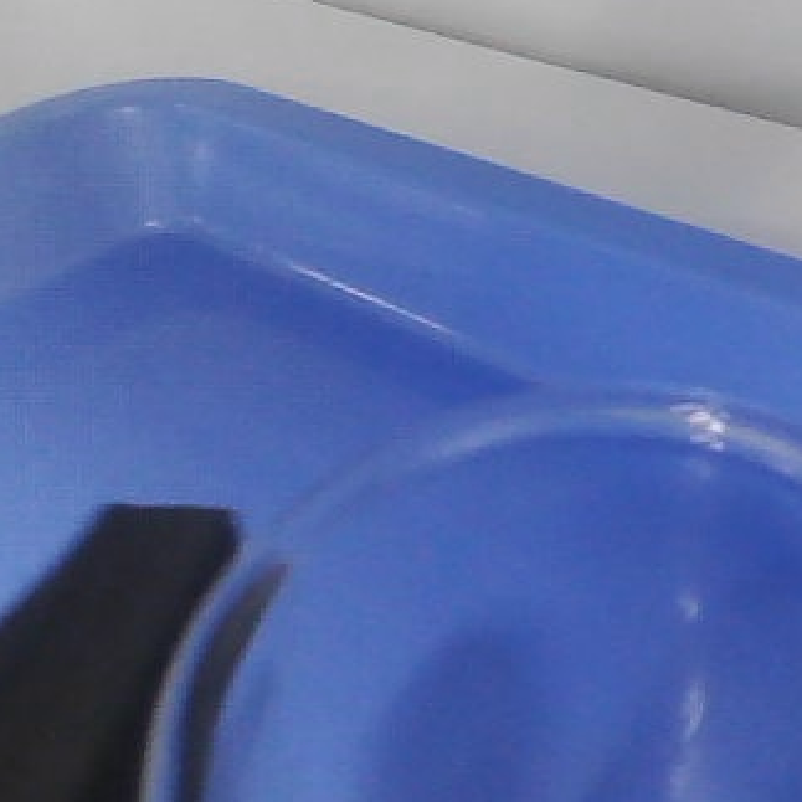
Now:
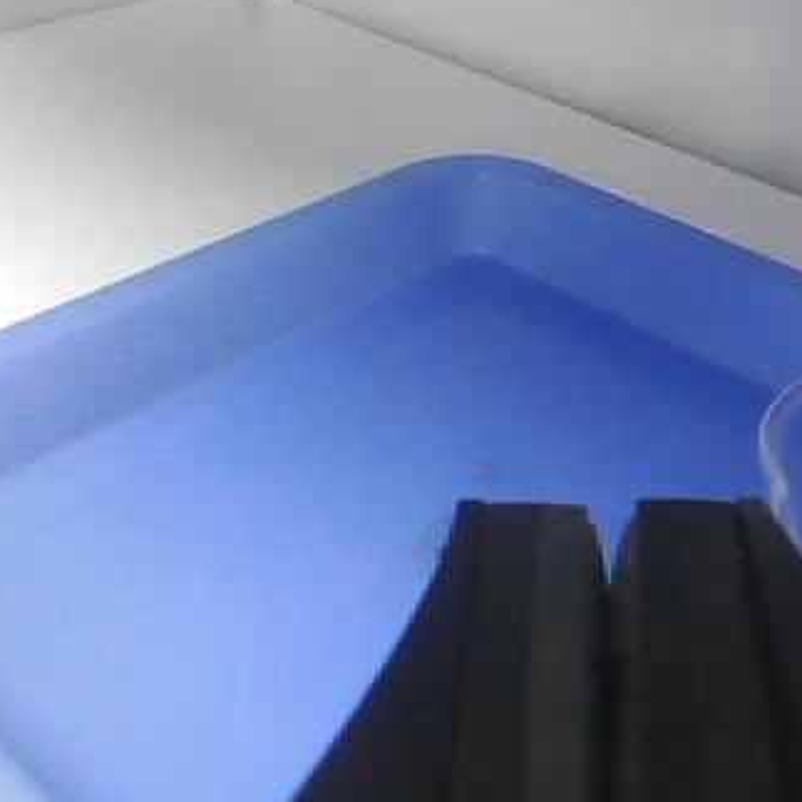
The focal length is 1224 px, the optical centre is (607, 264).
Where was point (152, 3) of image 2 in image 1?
out of view
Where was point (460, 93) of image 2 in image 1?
[222, 14]
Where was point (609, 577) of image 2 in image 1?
on the gripper
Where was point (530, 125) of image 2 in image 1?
[302, 44]
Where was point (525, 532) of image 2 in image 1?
on the gripper
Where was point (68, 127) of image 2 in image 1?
out of view
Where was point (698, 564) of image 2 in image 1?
on the gripper
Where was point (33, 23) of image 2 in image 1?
out of view
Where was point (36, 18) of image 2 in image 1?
out of view
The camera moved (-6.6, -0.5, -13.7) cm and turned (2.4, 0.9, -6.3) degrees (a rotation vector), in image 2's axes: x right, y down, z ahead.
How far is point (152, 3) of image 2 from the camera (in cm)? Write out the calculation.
Same point in image 1: out of view, so can't triangulate
Depth by eye ≈ 66.5 cm
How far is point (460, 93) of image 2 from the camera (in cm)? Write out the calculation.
Same point in image 1: (222, 14)
Lens distortion: small
With the camera's turn undone = (222, 14) rotated by (-2.4, -0.9, 6.3) degrees = (231, 24)
Disparity in x = 231 - 460 = -229 px
Pixels from centre = 231 - 607 = -376 px
Depth = (focal length · move right - pixels from centre · move ahead) / disparity = (1224 · (-6.6) - (-376) · (-13.7)) / (-229) = (-8078.4 - 5151.2) / (-229) = -13229.6 / (-229) = 57.8 cm
